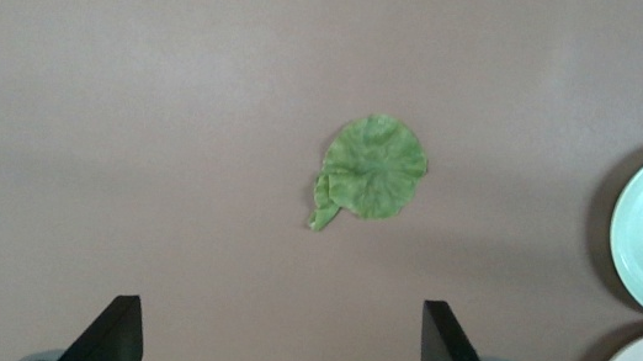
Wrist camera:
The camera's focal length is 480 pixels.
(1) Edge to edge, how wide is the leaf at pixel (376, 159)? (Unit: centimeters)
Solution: 12.0
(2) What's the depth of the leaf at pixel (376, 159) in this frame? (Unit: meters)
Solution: 0.530
